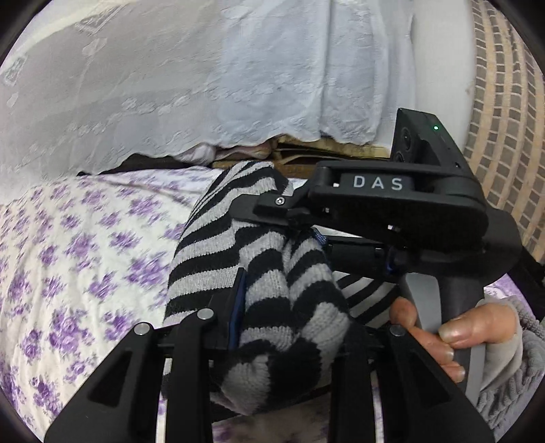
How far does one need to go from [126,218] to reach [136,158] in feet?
0.974

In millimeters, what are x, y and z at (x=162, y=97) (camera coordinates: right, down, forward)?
(-298, -354, 454)

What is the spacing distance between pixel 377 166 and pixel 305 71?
54.6 cm

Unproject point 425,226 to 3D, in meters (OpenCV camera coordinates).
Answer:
(0.066, 0.001, 0.071)

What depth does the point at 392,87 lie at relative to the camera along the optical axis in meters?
0.560

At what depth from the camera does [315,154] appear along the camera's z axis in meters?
0.616

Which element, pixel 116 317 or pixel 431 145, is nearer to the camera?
pixel 431 145

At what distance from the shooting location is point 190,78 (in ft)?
1.449

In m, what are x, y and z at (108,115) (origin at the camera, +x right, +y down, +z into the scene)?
(-0.481, -0.324, 0.422)

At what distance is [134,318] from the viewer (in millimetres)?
183

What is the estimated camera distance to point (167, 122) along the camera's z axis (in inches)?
19.54

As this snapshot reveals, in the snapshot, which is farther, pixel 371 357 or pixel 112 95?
pixel 112 95

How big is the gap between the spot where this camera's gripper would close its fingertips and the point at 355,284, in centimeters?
15.9

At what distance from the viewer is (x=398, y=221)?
7.7 centimetres

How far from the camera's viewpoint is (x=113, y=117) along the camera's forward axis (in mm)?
433

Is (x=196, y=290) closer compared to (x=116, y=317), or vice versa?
(x=196, y=290)

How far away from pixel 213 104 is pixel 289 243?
20.67 inches

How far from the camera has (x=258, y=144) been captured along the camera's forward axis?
1.895ft

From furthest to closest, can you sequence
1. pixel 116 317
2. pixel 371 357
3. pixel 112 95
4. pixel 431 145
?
pixel 112 95, pixel 116 317, pixel 431 145, pixel 371 357

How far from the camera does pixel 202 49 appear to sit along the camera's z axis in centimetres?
40.2

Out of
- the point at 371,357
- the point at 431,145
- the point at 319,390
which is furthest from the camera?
the point at 319,390

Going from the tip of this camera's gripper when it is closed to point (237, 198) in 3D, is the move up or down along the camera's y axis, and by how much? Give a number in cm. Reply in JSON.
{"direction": "up", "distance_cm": 5.1}

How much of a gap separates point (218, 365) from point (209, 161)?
585 mm

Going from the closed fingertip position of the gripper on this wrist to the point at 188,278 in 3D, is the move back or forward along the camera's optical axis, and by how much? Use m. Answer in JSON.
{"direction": "back", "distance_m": 0.024}

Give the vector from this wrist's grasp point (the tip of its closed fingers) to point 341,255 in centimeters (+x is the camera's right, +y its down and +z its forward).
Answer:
(5.2, -1.2, 1.2)

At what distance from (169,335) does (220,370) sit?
0.025 metres

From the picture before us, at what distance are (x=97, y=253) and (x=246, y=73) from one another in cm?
53.5
